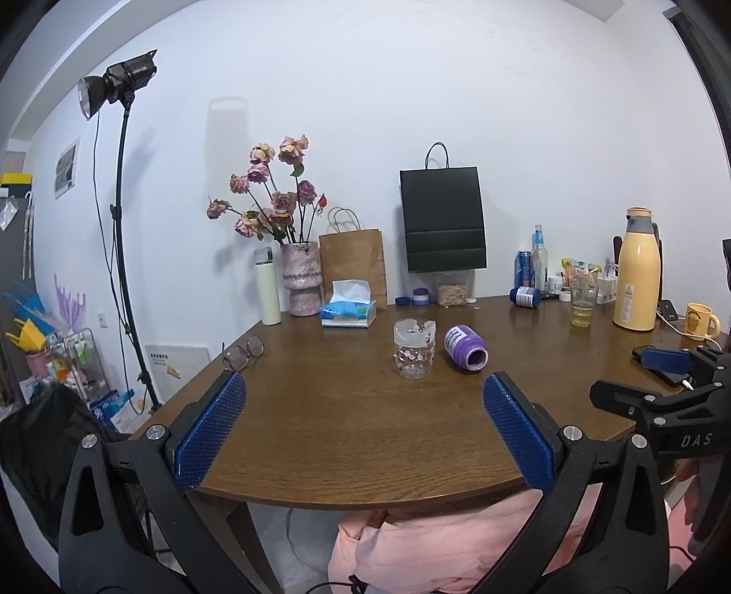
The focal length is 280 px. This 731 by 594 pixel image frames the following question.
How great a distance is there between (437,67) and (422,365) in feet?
3.509

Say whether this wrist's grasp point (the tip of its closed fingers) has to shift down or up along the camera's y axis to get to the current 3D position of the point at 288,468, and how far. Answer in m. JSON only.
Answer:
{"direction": "down", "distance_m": 0.165}

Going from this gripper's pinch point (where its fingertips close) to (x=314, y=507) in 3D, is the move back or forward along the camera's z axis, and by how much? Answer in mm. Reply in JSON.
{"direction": "forward", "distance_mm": 85}

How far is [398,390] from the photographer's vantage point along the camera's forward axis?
0.427 meters

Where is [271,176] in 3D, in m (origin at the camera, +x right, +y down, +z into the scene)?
(-0.331, -0.414, 0.916)

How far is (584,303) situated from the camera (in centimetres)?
55.8

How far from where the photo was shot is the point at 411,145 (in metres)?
0.884

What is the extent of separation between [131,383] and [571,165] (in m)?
2.429

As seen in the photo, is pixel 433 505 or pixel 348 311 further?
pixel 348 311

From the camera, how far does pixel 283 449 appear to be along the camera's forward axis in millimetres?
295

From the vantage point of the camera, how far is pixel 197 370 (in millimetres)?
1075

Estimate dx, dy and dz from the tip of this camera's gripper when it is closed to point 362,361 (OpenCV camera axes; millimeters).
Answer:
(-1, 103, 415)

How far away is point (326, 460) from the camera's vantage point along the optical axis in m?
0.278

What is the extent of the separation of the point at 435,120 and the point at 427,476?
1037mm

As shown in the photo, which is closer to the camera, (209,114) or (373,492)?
(373,492)

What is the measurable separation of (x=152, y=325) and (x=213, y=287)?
443mm

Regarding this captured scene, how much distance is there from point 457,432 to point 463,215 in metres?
0.672

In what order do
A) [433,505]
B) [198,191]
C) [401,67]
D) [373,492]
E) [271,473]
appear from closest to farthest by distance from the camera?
[373,492]
[271,473]
[433,505]
[401,67]
[198,191]

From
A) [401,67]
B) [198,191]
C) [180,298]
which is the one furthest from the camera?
[180,298]

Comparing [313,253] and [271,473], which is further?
[313,253]

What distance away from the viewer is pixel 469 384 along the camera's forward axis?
1.373 feet

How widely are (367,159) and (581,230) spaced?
931 mm

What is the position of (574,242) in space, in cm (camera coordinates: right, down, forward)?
(87.6, -20.1, 91.8)

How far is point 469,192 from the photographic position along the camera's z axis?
2.585ft

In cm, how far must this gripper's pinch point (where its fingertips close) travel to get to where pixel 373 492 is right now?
19.2

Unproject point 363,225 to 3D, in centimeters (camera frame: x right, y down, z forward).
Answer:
(0.1, -22.4, 94.8)

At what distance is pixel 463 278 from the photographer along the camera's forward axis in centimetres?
92.7
